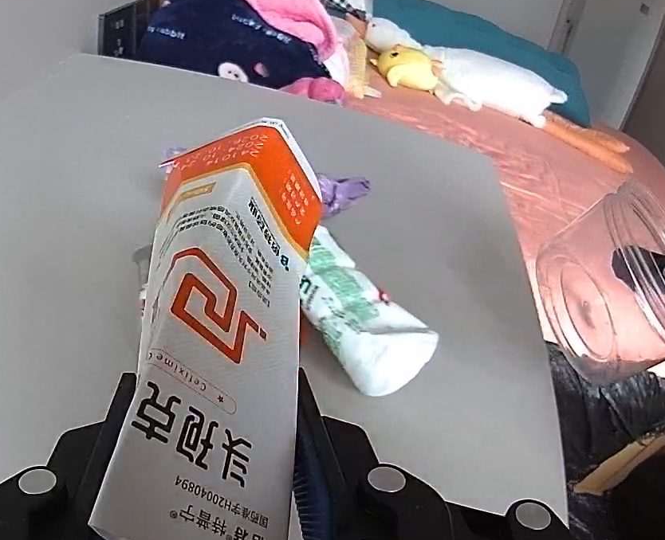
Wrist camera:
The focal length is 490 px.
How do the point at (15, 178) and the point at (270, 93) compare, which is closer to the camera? point at (15, 178)
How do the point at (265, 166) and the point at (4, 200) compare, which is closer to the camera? point at (265, 166)
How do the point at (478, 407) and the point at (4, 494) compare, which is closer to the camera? point at (4, 494)
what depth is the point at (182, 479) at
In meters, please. 0.075
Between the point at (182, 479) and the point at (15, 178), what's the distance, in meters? 0.312
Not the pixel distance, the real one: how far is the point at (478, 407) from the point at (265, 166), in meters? 0.199
